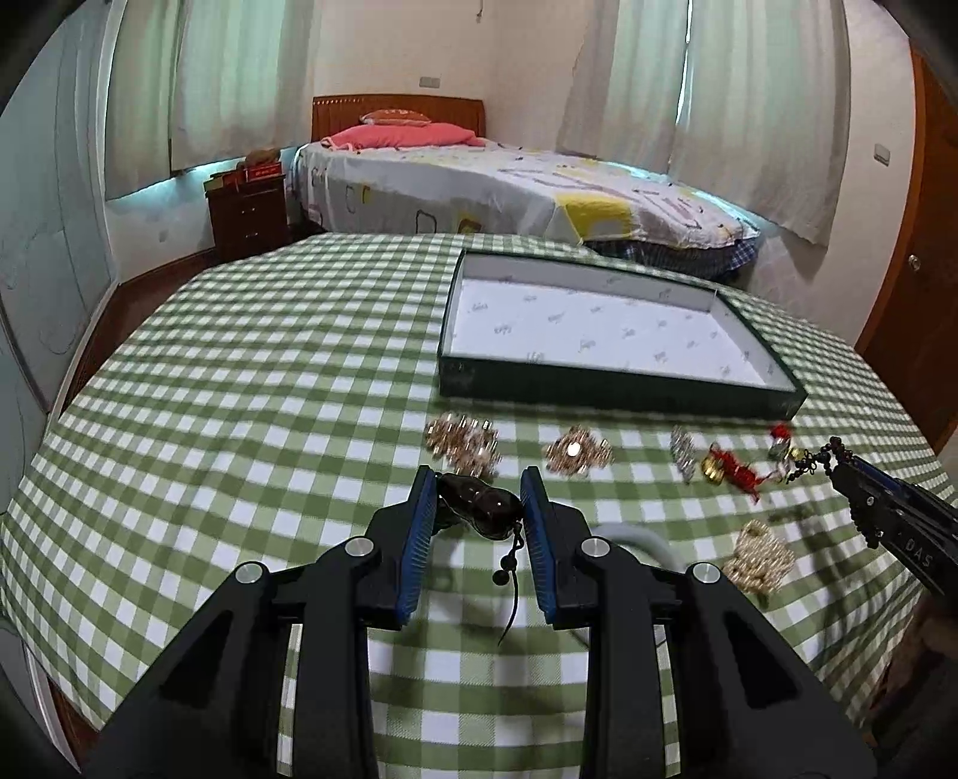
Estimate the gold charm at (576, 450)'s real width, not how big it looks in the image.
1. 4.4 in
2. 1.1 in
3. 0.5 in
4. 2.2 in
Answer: 2
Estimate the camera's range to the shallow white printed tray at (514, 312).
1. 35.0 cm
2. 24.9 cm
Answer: 1
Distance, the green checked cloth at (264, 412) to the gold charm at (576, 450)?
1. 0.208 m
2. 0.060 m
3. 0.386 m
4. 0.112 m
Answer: 1
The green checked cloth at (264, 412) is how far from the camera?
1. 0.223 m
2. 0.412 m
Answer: 1
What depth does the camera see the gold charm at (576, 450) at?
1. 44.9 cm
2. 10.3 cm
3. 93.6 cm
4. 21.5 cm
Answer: 4
